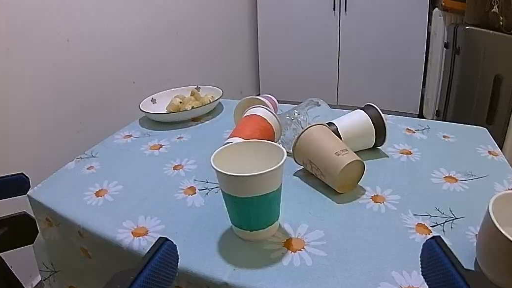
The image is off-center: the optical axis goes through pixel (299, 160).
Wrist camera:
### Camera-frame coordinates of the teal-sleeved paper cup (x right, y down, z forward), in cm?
[-4.3, 4.8, 29.0]

